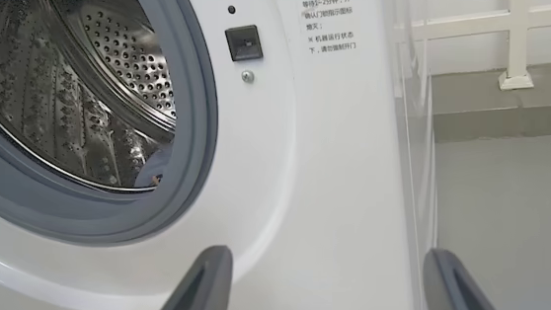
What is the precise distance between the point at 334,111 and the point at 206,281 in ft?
0.784

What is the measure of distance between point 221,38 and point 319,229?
15.6cm

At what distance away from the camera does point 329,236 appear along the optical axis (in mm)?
364

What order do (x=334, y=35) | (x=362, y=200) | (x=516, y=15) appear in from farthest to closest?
(x=516, y=15)
(x=362, y=200)
(x=334, y=35)

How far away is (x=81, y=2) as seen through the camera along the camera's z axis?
734 mm

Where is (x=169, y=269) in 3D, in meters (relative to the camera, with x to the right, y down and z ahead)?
(-0.101, 0.110, 0.464)

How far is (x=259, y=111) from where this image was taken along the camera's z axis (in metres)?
0.349

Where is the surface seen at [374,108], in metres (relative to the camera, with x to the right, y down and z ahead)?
(0.064, -0.029, 0.304)

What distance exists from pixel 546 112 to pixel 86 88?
2.834 ft

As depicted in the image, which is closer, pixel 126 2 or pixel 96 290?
pixel 96 290

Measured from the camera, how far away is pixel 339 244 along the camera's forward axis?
0.366 m

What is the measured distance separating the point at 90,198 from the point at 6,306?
6.41 inches

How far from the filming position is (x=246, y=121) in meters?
0.358

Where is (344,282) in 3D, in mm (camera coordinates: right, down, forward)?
(56, 105, 383)

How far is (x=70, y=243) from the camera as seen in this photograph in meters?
0.487

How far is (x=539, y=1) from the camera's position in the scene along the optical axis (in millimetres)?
972

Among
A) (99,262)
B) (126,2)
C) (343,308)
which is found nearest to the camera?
(343,308)

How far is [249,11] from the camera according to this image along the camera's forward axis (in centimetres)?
31.5

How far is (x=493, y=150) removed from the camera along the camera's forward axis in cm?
97.9

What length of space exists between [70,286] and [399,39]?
422 millimetres

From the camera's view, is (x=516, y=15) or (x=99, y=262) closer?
(x=99, y=262)

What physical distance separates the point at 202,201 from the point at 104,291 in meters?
0.181

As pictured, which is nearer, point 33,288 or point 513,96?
point 33,288
